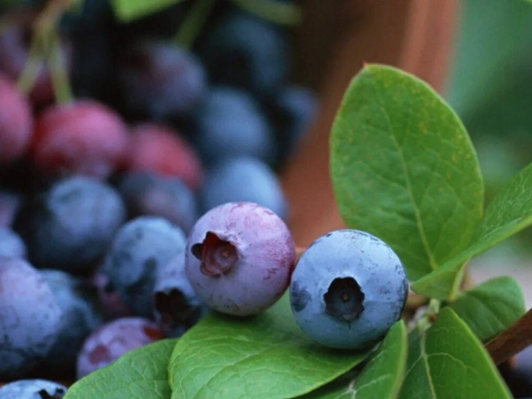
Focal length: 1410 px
Estimate depth: the red berry near (79, 139). Reply in plain English.

The camera is separated from the red berry near (79, 139) by 9.5 inches.

Give your best guess for how wide the red berry near (79, 139) is. Reply in plain English.

Side to side, the width of the red berry near (79, 139) is about 0.6 inches.

